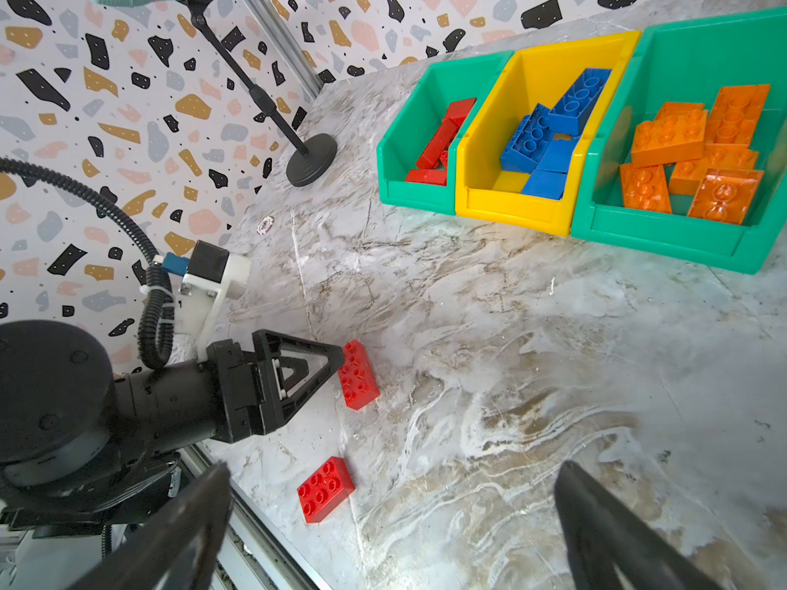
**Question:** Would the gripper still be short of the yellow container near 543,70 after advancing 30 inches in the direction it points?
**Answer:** no

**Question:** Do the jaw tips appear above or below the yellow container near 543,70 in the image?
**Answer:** below

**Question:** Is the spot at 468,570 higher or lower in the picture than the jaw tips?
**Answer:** lower

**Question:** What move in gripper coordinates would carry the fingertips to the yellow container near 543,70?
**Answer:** right by 16.1 centimetres, up by 13.1 centimetres, forward by 36.4 centimetres

